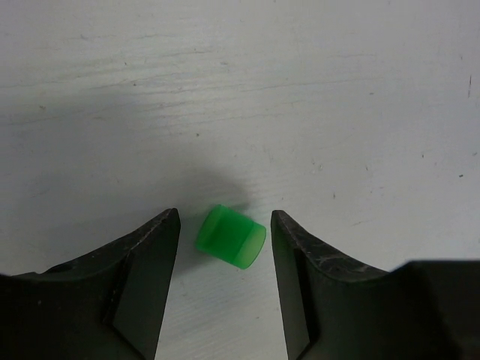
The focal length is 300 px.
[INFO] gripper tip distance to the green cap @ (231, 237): 12 mm
